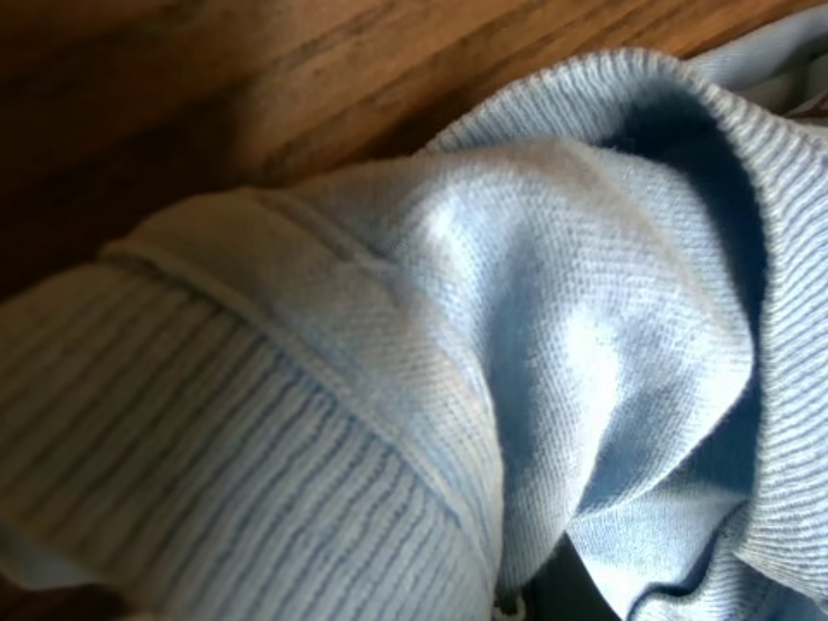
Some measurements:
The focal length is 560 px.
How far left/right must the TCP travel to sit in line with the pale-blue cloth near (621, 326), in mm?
21 mm to the right.
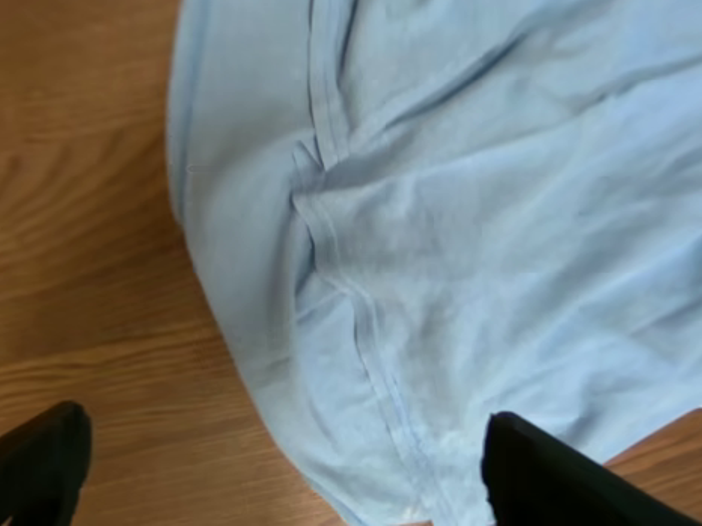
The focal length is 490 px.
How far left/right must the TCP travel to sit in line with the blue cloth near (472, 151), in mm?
108 mm to the right.
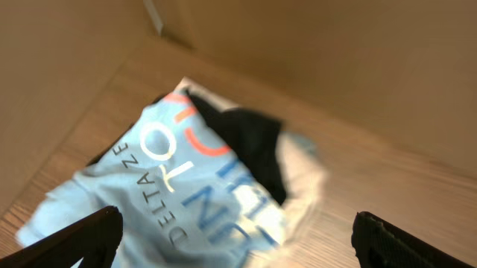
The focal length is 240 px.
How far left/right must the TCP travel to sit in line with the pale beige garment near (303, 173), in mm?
87 mm to the right.
